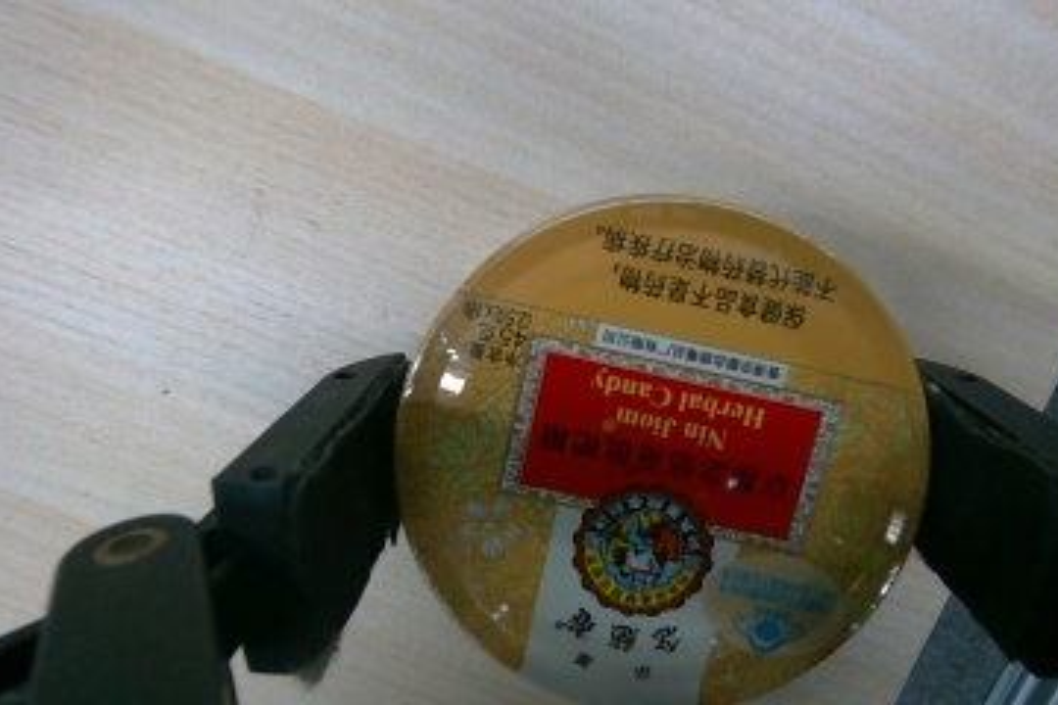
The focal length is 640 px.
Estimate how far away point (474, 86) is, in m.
0.101
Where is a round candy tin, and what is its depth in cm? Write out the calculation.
Pixel: (662, 447)
Edge pixels: (398, 449), (927, 449)
Size in the image = 927 − 398 = 529 px
True size ≈ 6.1 cm
Distance from the camera = focal length × true size ÷ size in the image = 640 × 6.1 ÷ 529 = 7.4 cm
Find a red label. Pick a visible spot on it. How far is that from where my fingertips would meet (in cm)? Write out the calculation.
Where the fingertips would meet: pixel (640, 389), depth ≈ 11.2 cm
Red label: pixel (630, 427), depth ≈ 7.1 cm
Ahead = object depth − fingertip depth = 7.1 − 11.2 = -4.1 cm
Right of the fingertips ≈ -0.4 cm
Down from the fingertips ≈ 0.2 cm
Distance = √(ahead² + right² + down²) = √((-4.1)² + (-0.4)² + 0.2²) = 4.1 cm
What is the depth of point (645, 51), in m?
0.100
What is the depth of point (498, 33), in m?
0.100
